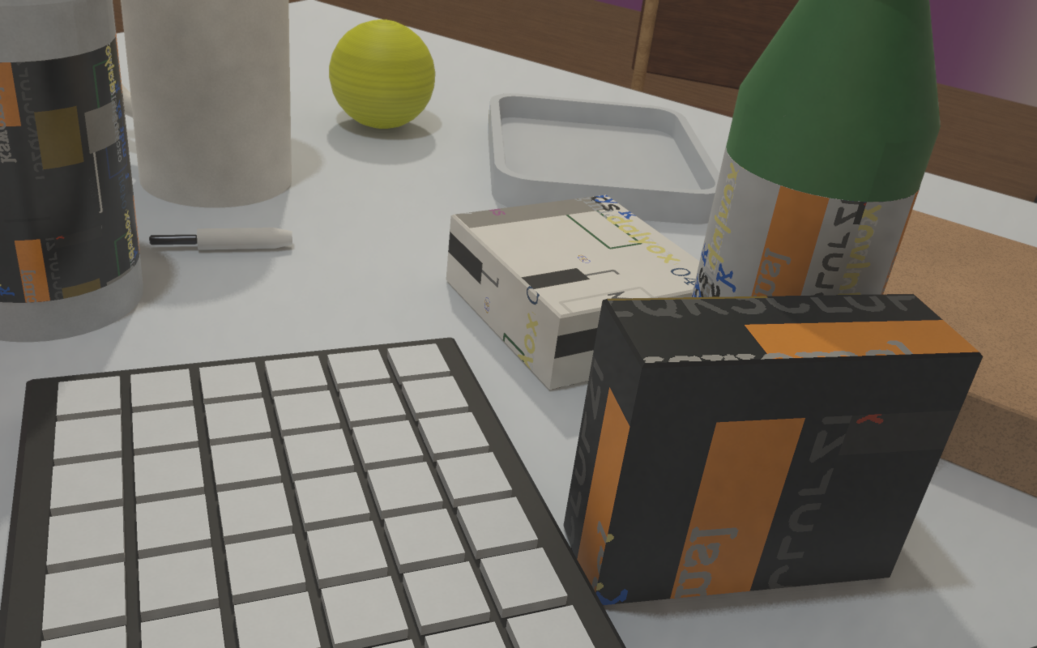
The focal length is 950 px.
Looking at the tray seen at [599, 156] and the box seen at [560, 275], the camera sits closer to the box.
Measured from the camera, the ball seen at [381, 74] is 0.486 m away.
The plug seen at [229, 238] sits 0.379 m from the camera.
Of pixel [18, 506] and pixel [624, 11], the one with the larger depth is pixel [624, 11].
